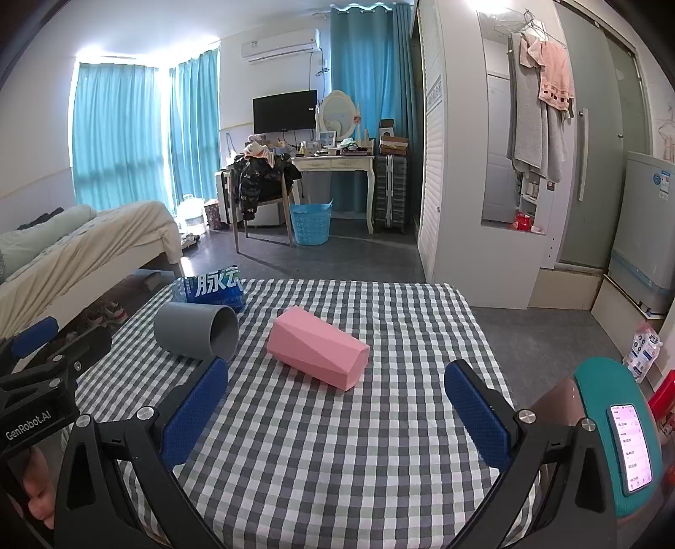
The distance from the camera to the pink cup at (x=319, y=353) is 0.8 ft.
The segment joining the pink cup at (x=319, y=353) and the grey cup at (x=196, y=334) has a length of 0.5 ft.
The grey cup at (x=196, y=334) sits 0.8 ft from the camera.
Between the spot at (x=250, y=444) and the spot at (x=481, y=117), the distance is 4.1 ft.
